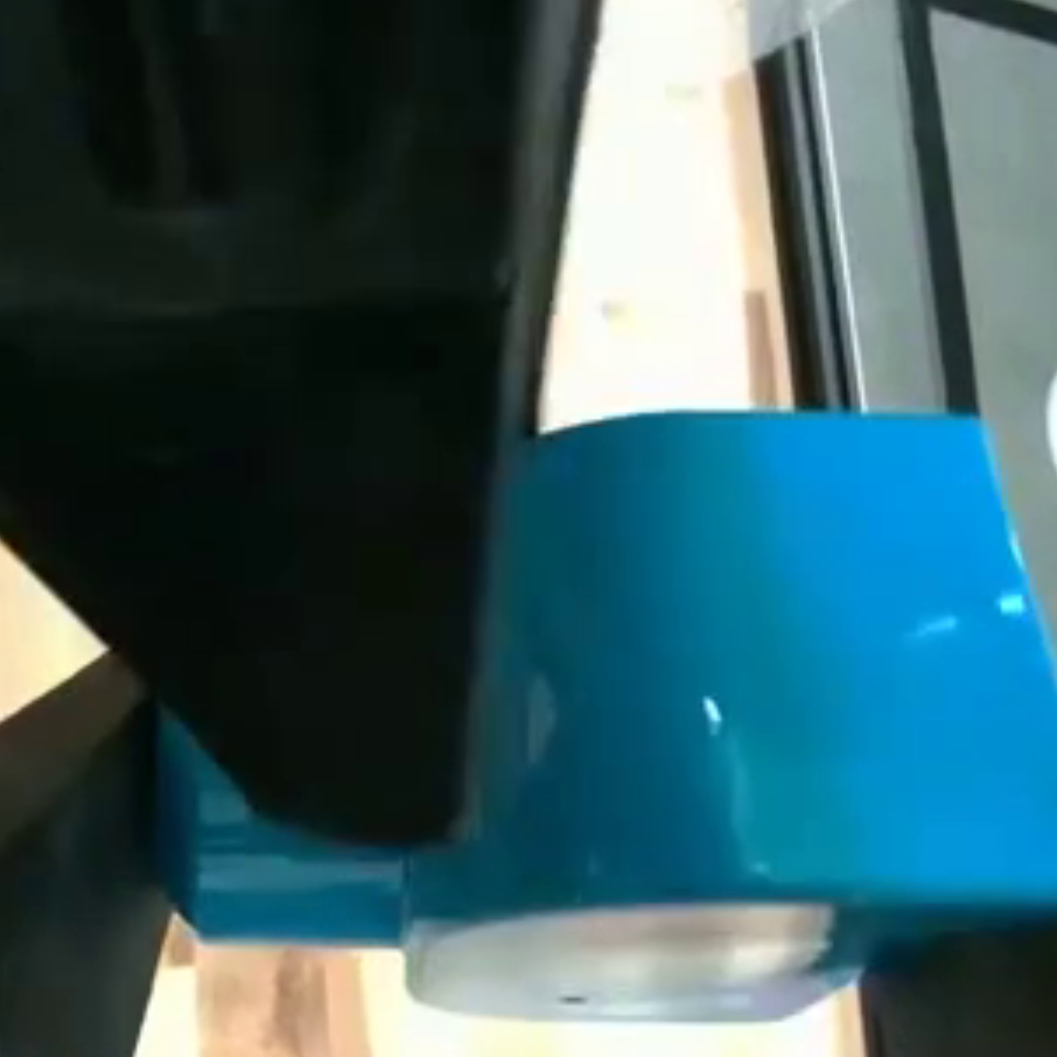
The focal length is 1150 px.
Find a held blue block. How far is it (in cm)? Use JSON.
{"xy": [764, 673], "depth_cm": 6.9}
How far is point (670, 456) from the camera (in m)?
0.07
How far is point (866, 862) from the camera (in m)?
0.06
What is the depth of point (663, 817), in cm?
6.7
